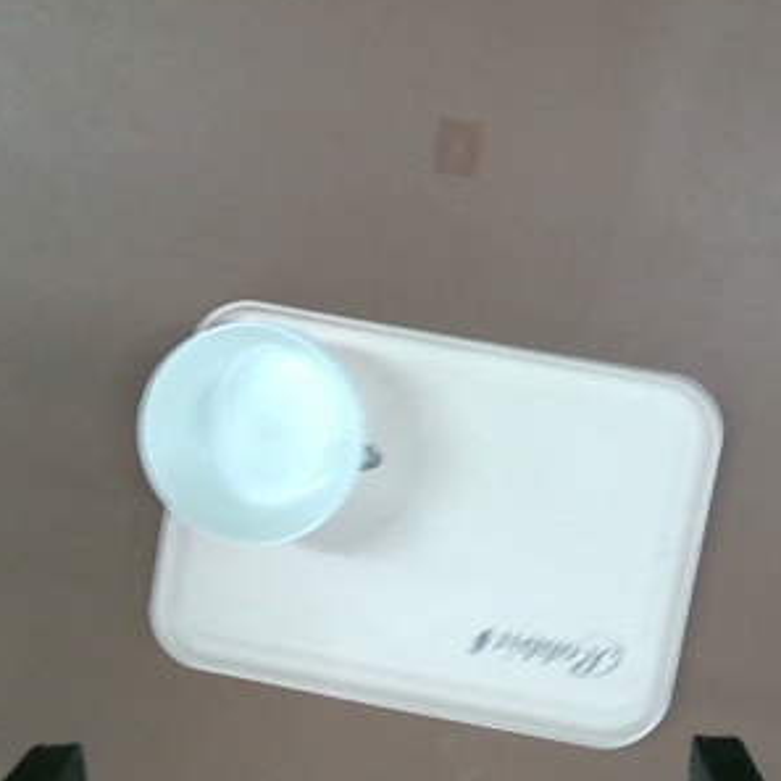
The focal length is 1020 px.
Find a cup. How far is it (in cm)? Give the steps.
Position in the image: (253, 429)
Opposite edges: (171, 354), (331, 514)
Size in pixels = √((331 − 171)² + (514 − 354)²) = 226 px
True size ≈ 12.2 cm
Distance from the camera = focal length × true size ÷ size in pixels = 1020 × 12.2 ÷ 226 = 55.1 cm
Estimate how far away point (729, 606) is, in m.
0.590
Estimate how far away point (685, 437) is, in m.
0.579
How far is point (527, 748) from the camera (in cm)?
60.3
